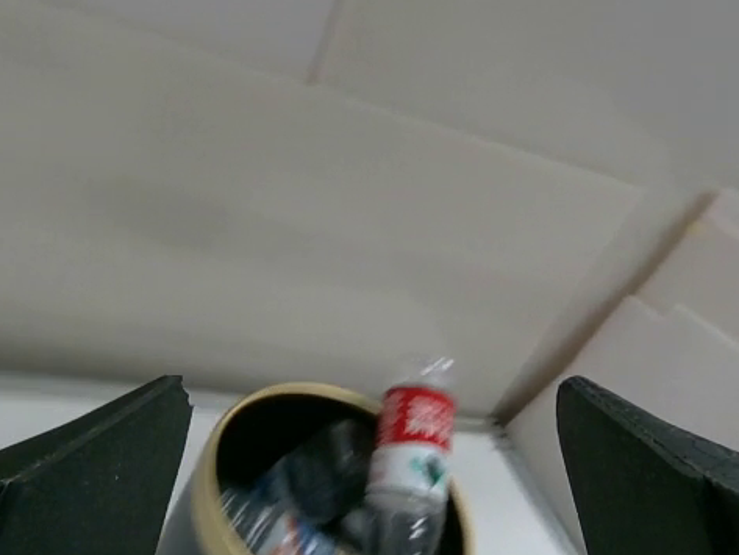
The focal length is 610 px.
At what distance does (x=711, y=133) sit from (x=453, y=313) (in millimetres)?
460

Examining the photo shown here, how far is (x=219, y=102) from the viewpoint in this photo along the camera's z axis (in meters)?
0.635

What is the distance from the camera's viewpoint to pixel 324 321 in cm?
85.4

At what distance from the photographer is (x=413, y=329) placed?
924 mm

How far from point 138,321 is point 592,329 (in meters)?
0.752

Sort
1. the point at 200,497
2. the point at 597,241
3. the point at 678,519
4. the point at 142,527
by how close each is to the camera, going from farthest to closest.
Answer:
the point at 597,241 → the point at 200,497 → the point at 142,527 → the point at 678,519

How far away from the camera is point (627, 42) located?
0.749 m

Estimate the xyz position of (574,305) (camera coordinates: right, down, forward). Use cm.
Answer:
(34.7, 4.8, 102.2)

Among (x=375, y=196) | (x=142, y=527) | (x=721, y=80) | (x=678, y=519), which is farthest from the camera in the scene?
(x=721, y=80)

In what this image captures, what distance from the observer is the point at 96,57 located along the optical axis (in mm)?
576

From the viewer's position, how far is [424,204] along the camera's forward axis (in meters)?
0.792

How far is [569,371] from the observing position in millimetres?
1091

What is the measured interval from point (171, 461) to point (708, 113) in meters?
0.935

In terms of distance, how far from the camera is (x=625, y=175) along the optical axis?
2.888 feet

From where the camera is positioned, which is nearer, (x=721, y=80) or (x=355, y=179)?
(x=355, y=179)

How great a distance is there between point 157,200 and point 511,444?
792 mm

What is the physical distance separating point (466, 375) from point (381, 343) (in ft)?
0.663

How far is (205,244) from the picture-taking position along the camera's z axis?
723 millimetres

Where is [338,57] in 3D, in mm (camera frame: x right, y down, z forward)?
(-32, -226, 648)

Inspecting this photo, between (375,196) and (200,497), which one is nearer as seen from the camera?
(200,497)

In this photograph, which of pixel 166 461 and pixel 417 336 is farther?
pixel 417 336

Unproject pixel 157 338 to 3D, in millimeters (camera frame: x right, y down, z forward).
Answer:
(-268, 78, 778)

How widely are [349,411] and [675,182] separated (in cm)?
67.4
